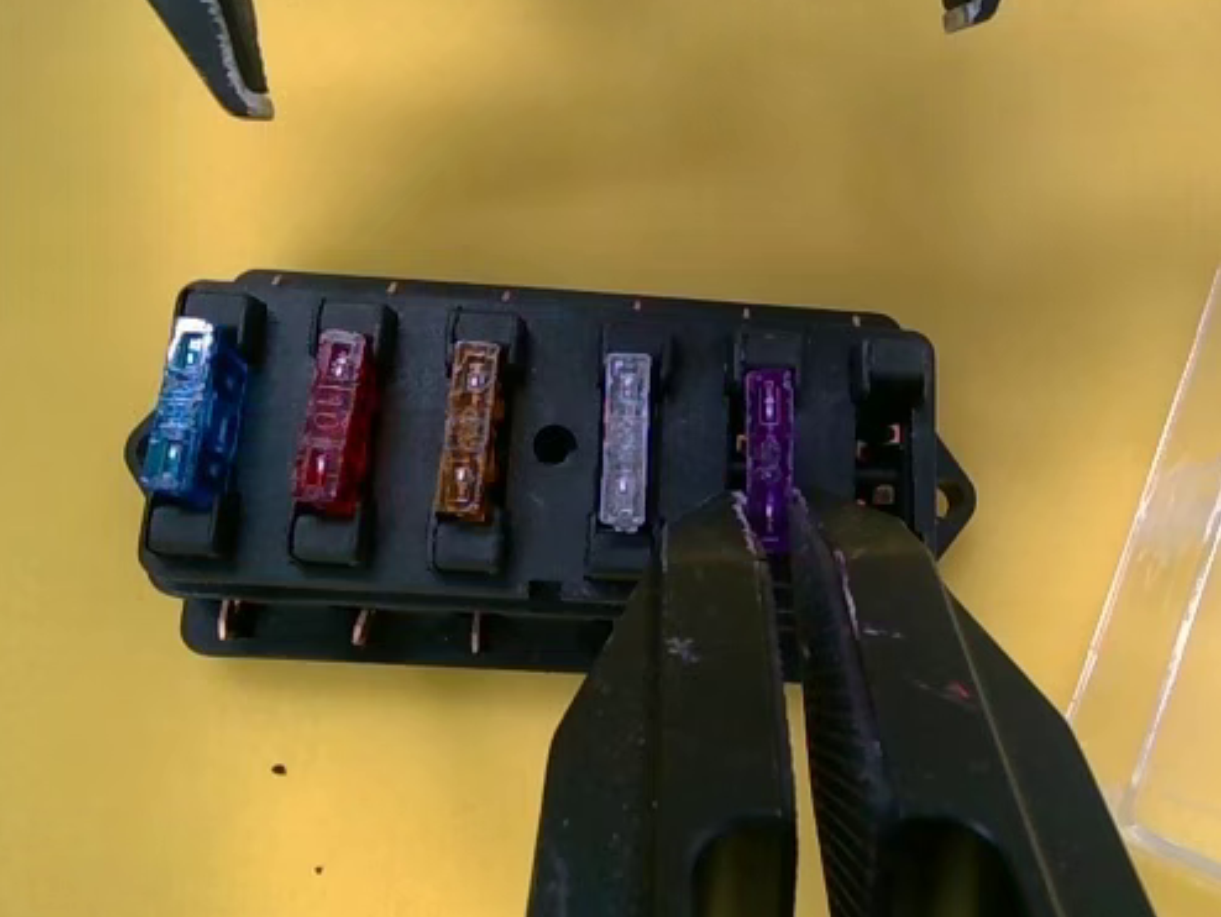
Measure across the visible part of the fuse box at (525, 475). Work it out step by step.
Actual size ≈ 9.3 cm
Edges: (229, 462), (972, 497)
Apparent size = √((972 - 229)² + (497 - 462)²) = 744 px
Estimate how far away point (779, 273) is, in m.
0.139
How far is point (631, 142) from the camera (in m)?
0.141
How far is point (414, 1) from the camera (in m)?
0.142
